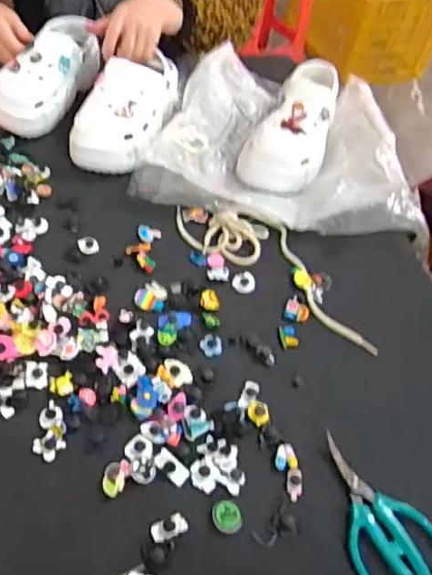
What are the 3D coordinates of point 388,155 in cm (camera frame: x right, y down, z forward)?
(22.0, -17.2, 74.1)

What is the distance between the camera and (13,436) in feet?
1.715

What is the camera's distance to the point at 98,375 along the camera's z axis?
0.578 m

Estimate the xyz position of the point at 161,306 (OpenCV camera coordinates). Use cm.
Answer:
(-6.6, 2.2, 64.8)

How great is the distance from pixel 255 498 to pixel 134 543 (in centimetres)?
11.7

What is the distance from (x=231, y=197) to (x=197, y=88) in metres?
0.192

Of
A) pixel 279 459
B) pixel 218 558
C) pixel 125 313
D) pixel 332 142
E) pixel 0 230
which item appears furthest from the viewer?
pixel 332 142

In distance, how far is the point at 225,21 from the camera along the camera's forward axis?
0.911 metres

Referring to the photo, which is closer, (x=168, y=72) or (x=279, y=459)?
(x=279, y=459)

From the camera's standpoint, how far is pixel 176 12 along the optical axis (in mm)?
864

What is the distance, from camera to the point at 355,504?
1.758ft

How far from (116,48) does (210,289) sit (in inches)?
16.18

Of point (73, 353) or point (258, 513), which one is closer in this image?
point (258, 513)

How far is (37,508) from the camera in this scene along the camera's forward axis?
492 mm

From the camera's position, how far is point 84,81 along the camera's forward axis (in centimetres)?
88.7

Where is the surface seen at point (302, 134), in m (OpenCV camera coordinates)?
(0.116, -0.214, 0.779)

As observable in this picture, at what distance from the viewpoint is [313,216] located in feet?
2.478

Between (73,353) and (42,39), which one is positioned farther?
(42,39)

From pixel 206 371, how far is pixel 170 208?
0.841 ft

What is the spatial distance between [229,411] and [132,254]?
0.238 metres

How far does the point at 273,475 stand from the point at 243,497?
3.8 cm

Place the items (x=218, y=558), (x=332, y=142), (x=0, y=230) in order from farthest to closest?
(x=332, y=142) → (x=0, y=230) → (x=218, y=558)

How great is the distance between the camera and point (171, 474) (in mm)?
525
